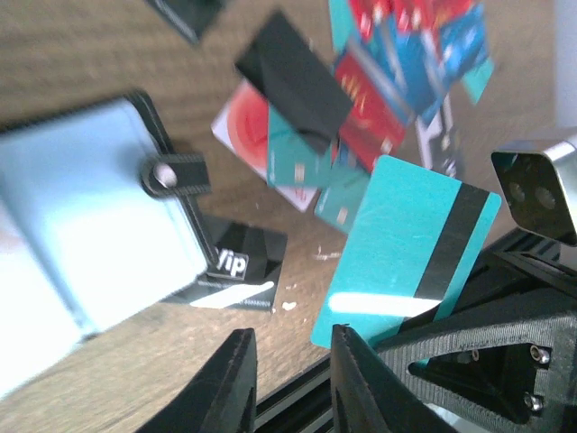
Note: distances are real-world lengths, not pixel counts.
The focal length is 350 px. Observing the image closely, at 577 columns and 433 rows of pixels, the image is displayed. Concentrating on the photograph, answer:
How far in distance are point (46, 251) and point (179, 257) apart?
0.06m

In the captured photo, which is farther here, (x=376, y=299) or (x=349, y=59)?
(x=349, y=59)

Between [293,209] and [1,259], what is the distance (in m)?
0.16

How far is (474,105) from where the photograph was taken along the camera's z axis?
1.210ft

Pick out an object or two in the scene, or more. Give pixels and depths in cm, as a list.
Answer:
- teal card (406, 253): 14.7 cm

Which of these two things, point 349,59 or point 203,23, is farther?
point 349,59

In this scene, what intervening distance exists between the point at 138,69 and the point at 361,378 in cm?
18.2

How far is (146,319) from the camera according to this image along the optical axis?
19.3 cm

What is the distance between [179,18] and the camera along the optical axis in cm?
18.9

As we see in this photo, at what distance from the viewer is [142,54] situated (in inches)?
7.11

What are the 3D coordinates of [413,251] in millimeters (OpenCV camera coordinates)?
(50, 13, 146)

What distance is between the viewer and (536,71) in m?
0.45

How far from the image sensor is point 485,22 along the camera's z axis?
1.202 ft

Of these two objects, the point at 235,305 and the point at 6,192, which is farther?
the point at 235,305

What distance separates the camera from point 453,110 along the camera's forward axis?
0.35 meters

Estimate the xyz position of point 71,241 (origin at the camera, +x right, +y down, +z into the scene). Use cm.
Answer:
(-10.0, 1.0, 15.9)

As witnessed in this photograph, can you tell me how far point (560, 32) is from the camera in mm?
479

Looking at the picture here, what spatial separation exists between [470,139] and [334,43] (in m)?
0.20
